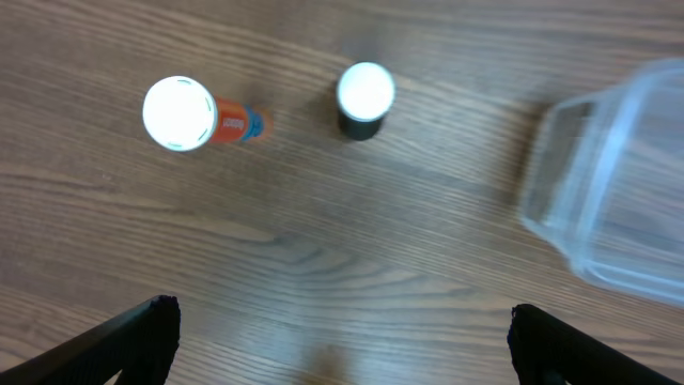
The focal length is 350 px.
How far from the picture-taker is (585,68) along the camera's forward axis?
11.06 inches

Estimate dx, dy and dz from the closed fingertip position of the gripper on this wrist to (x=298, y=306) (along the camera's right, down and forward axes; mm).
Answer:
(-41, 70, 223)

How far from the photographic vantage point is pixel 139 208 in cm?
30.9

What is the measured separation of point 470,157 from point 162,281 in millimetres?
298

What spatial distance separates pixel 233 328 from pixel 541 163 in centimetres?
30.7

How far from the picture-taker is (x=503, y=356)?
320mm

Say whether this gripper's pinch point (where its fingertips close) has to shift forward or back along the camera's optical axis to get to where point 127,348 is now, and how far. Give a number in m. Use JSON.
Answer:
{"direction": "back", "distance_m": 0.022}

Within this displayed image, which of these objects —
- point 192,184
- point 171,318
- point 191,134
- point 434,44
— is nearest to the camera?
point 171,318

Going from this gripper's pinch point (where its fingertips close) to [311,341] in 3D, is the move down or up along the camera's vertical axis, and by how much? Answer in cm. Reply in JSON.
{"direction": "down", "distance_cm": 10.4}

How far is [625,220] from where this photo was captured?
0.978ft

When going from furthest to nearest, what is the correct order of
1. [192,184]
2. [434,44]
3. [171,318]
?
[192,184], [434,44], [171,318]

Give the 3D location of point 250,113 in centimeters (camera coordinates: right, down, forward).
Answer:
(-6.3, -5.4, 23.5)

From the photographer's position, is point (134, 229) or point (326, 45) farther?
point (134, 229)

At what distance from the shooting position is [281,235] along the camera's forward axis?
0.309 meters

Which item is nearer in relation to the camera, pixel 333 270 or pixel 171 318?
pixel 171 318

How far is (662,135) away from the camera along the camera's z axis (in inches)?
11.28

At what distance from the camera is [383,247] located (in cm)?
30.8

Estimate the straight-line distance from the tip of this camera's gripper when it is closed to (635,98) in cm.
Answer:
20.5

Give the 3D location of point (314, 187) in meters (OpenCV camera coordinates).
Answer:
(-0.025, -0.005, 0.302)

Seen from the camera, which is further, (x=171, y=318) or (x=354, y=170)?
(x=354, y=170)

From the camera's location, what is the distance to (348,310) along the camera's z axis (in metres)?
0.317

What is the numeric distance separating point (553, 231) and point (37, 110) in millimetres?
423

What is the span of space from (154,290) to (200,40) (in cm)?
22.7

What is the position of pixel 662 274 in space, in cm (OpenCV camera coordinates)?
(28.2, 7.1, 30.4)

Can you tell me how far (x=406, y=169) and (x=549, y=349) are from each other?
8.92 inches

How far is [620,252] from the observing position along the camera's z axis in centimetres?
30.2

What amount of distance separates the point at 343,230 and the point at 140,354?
0.762ft
